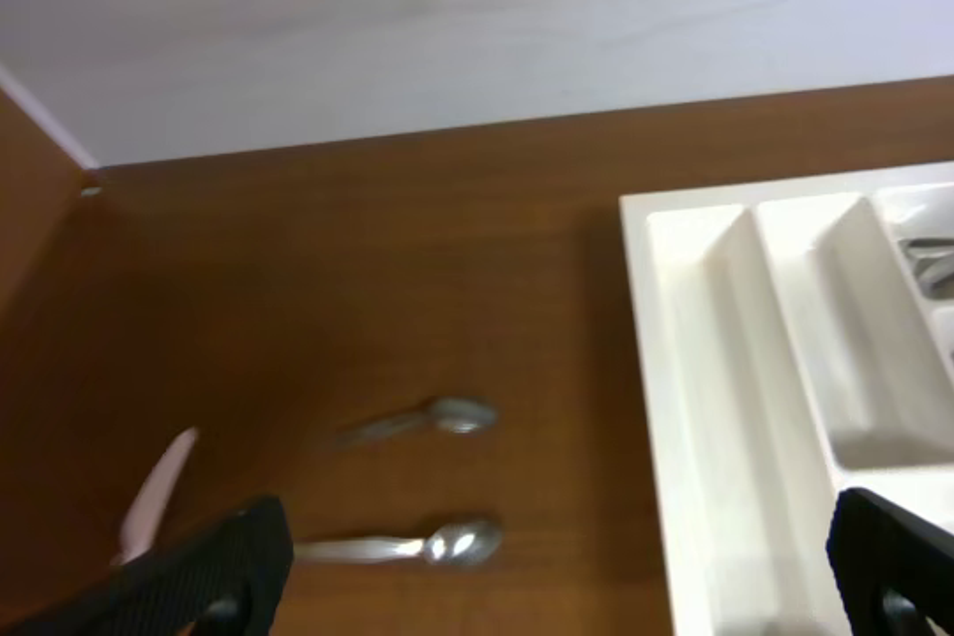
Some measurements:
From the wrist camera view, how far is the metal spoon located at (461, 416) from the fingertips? 30.4cm, roughly.
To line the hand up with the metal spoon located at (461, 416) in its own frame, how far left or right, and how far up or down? Move the gripper 6.9cm to the left and 15.8cm down.
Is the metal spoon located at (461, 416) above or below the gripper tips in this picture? The metal spoon located at (461, 416) appears above the gripper tips in the picture.
